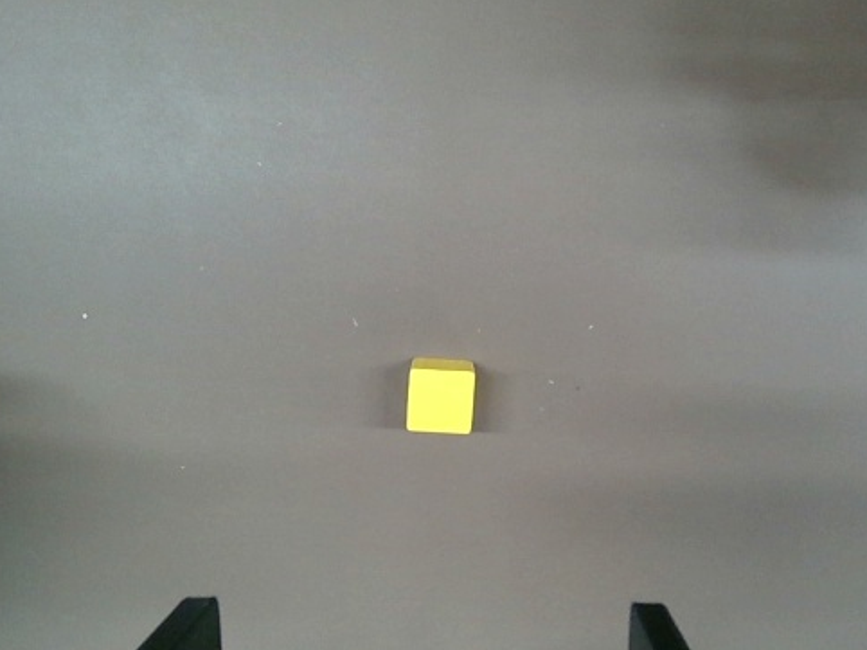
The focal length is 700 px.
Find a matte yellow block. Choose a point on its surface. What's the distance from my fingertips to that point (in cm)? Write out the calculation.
Where the fingertips would meet: at (431, 620), depth ≈ 16.4 cm
Matte yellow block: at (441, 398), depth ≈ 53.1 cm
Ahead = object depth − fingertip depth = 53.1 − 16.4 = 36.7 cm
Right of the fingertips ≈ -1.7 cm
Down from the fingertips ≈ -3.5 cm
Distance = √(ahead² + right² + down²) = √(36.7² + (-1.7)² + (-3.5)²) = 36.9 cm
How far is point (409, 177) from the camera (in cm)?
54.7
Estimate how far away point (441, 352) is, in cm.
57.5
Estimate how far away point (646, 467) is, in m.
0.596
